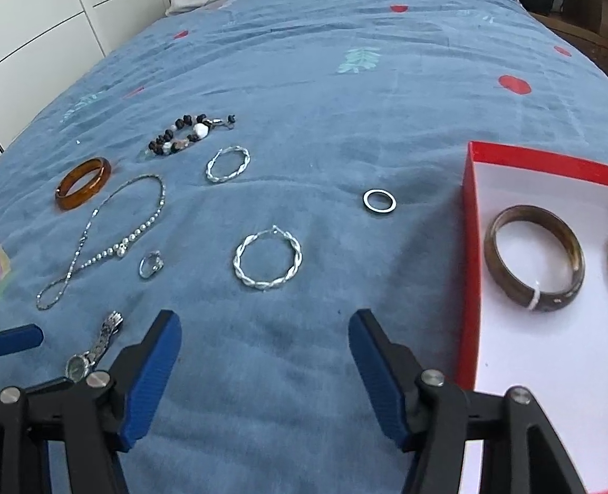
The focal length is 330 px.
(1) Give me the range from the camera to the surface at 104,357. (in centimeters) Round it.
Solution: 17 centimeters
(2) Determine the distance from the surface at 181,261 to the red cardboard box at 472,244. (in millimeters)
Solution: 176 millimeters
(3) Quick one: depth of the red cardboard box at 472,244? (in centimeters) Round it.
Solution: 16 centimeters
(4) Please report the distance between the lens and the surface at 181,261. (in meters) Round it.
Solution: 0.20 meters
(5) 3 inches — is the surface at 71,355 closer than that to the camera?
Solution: No
